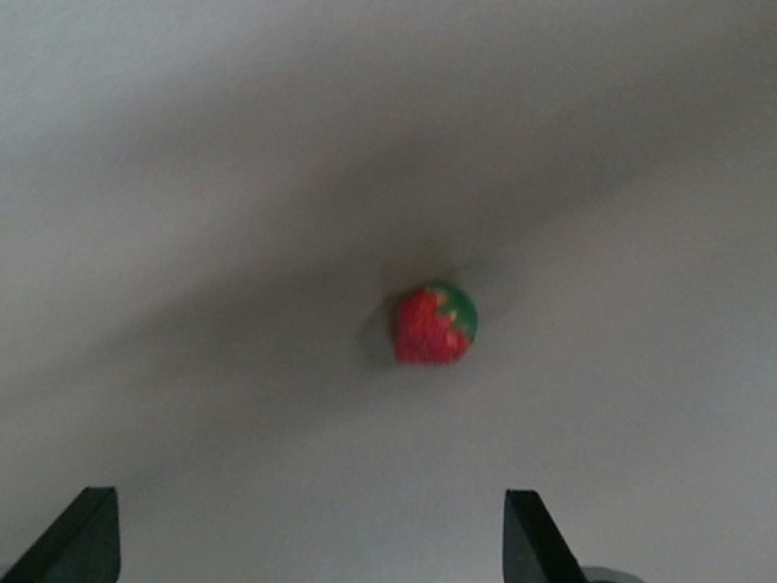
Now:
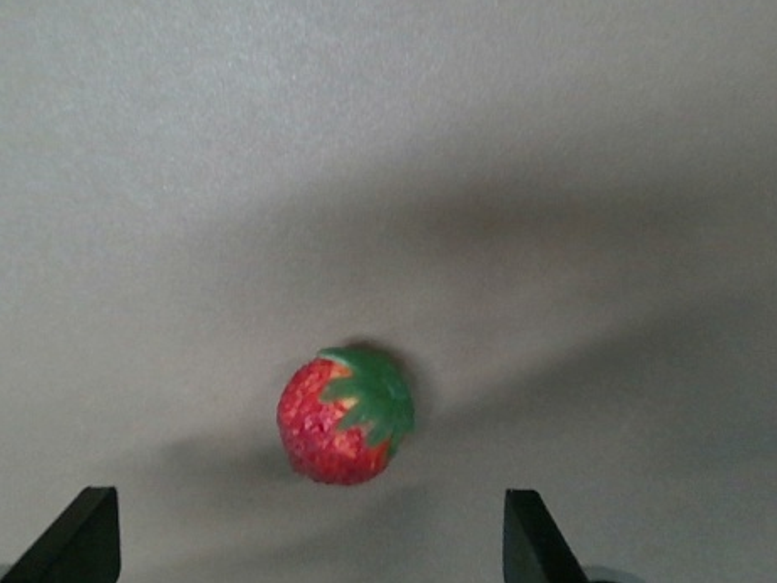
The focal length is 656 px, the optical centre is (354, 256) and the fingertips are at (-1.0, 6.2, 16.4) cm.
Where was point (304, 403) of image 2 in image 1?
[425, 320]
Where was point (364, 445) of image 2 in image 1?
[462, 341]
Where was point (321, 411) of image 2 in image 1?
[438, 325]
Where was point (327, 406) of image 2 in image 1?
[441, 321]
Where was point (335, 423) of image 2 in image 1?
[447, 330]
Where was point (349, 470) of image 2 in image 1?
[452, 356]
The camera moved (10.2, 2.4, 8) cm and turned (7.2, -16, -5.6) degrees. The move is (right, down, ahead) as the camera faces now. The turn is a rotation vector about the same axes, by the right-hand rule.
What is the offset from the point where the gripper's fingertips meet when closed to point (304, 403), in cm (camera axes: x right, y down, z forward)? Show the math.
Match in image 1: (425, 320)
Lens distortion: small
Without the rotation = (425, 320) rotated by (-7.2, 16, 5.6) degrees = (613, 430)
Disparity in x = 613 - 304 = 309 px
Pixels from centre = 613 - 354 = 259 px
Depth = (focal length * move right - pixels from centre * move ahead) / disparity = (656 * 10.2 - 259 * 8) / 309 = (6691.2 - 2072) / 309 = 4619.2 / 309 = 14.9 cm
Right of the camera = (x - centre x) * depth / focal length = (304 - 354) * 14.9 / 656 = -1.1 cm
Down from the camera = (y - centre y) * depth / focal length = (403 - 256) * 14.9 / 656 = 3.3 cm
Offset = (right, down, depth) - fingertips = (-1.1, 3.3, 14.9) - (-1.0, 6.2, 16.4) = (-0.1, -2.9, -1.5) cm
Between the fingers? no
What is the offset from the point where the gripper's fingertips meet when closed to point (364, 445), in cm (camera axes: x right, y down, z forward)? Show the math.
Match in image 1: (462, 341)
Lens distortion: small
Without the rotation = (462, 341) rotated by (-7.2, 16, 5.6) degrees = (656, 460)
Disparity in x = 656 - 364 = 292 px
Pixels from centre = 656 - 354 = 302 px
Depth = (focal length * move right - pixels from centre * move ahead) / disparity = (656 * 10.2 - 302 * 8) / 292 = (6691.2 - 2416) / 292 = 4275.2 / 292 = 14.6 cm
Right of the camera = (x - centre x) * depth / focal length = (364 - 354) * 14.6 / 656 = 0.2 cm
Down from the camera = (y - centre y) * depth / focal length = (445 - 256) * 14.6 / 656 = 4.2 cm
Offset = (right, down, depth) - fingertips = (0.2, 4.2, 14.6) - (-1.0, 6.2, 16.4) = (1.2, -2.0, -1.8) cm
Between the fingers? no
